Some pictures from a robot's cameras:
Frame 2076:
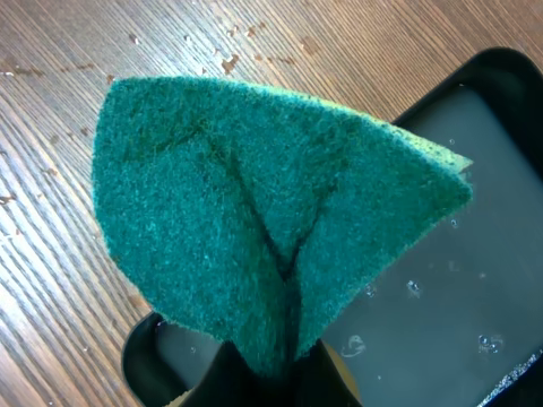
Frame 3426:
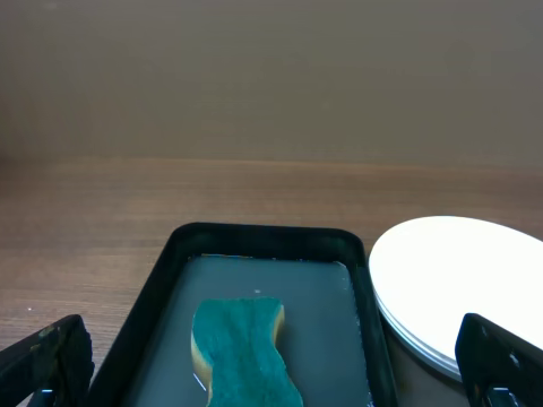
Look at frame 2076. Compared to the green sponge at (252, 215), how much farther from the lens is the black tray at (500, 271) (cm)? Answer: 15.2 cm
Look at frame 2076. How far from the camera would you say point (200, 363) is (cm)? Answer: 21.3 cm
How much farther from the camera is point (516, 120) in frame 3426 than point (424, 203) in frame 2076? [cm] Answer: 49.9 cm
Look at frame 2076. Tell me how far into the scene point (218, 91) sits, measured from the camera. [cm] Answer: 7.6 cm
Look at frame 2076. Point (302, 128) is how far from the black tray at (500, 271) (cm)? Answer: 22.0 cm
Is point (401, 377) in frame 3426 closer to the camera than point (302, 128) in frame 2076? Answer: nope
